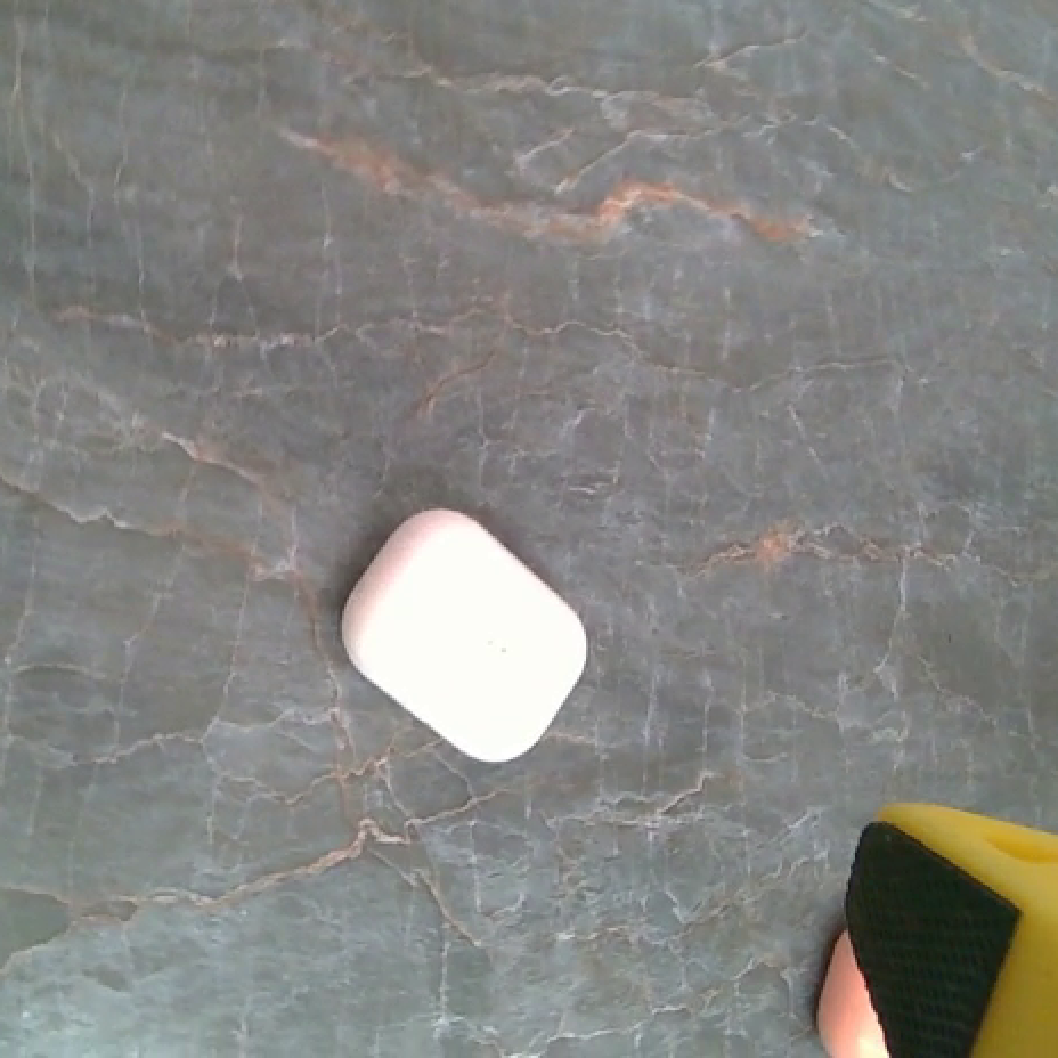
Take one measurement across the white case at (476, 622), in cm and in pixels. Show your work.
Actual size ≈ 4.4 cm
Edge pixels: (408, 712), (521, 563)
Size in pixels = sqrt((521 - 408)^2 + (712 - 563)^2) = 187 px
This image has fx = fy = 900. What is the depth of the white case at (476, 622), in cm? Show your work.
Distance from the camera = focal length * actual size / size in pixels = 900 * 4.4 / 187 = 21.2 cm
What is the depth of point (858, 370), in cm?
29.6
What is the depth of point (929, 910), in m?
0.080
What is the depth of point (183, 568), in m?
0.198
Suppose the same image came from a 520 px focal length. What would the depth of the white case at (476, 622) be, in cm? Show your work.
Distance from the camera = focal length * actual size / size in pixels = 520 * 4.4 / 187 = 12.2 cm
